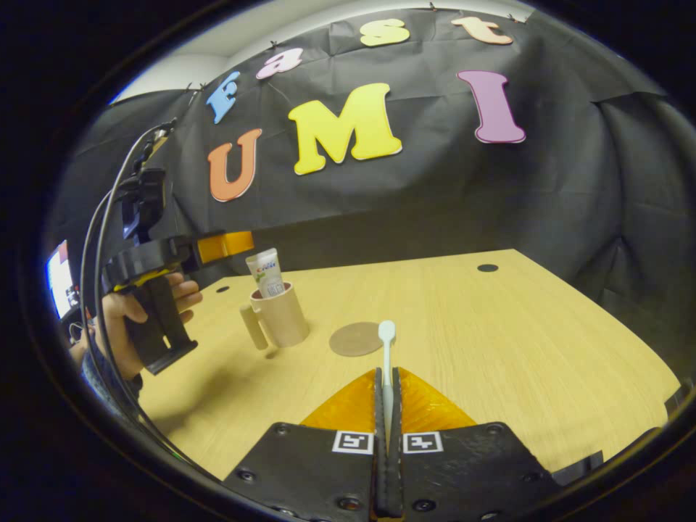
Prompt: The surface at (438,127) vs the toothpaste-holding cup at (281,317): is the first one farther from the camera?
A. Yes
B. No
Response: A.

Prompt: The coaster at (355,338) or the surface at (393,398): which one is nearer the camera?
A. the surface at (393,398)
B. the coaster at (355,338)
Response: A.

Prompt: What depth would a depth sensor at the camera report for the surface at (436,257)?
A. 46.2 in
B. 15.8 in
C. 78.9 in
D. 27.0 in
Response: D.

